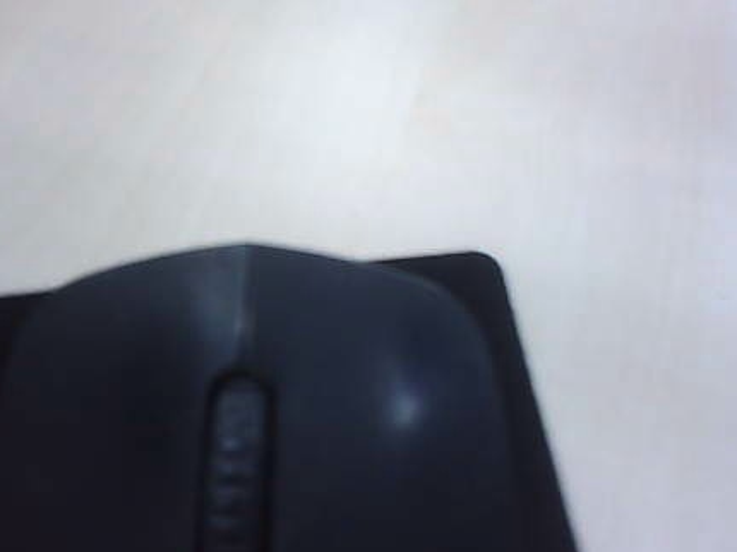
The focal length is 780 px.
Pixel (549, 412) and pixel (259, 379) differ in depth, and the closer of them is pixel (259, 379).
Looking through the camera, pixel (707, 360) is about 20.4 cm away.
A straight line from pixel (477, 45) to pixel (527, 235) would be 8.0 cm long.
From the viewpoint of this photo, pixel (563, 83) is 25.7 cm away.
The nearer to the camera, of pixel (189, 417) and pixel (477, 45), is pixel (189, 417).
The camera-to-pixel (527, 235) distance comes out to 22.4 cm.
